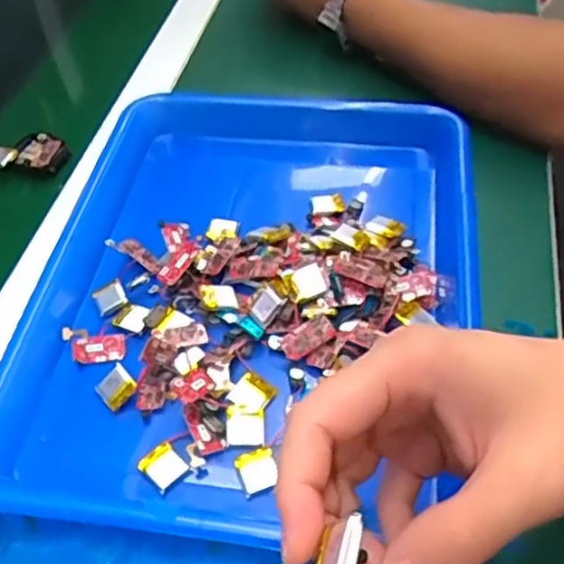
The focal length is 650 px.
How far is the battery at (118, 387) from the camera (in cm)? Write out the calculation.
Endpoints: (129, 373), (103, 402)
True size ≈ 2.1 cm
Size in the image = √((129 - 103)² + (402 - 373)²) = 39 px
Depth = focal length · true size / size in the image = 650 · 2.1 / 39 = 35.0 cm
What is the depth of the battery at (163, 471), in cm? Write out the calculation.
Endpoints: (140, 472), (172, 445)
True size ≈ 2.1 cm
Size in the image = √((172 - 140)² + (472 - 445)²) = 42 px
Depth = focal length · true size / size in the image = 650 · 2.1 / 42 = 32.5 cm
